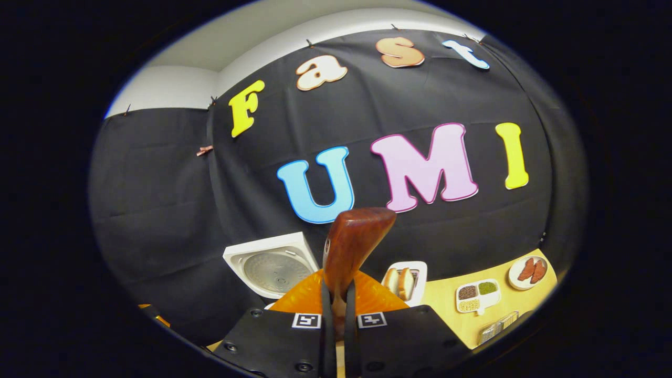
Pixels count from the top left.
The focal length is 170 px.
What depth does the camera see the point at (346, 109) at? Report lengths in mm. 593
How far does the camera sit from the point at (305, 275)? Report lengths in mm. 375
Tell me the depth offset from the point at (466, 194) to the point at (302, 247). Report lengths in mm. -141
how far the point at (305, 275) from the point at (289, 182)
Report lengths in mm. 451
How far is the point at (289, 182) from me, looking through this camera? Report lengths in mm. 702
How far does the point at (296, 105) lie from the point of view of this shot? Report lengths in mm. 658
